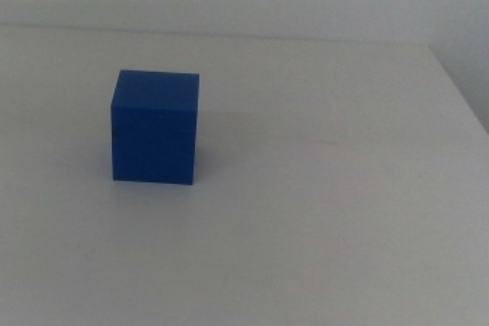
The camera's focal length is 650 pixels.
(1) Do you know how wide the blue cube located at (155, 99) is (centimeters)?
Solution: Probably around 5.0 cm.
(2) how long is the blue cube located at (155, 99)
Answer in centimeters.
Solution: 7.2 cm.
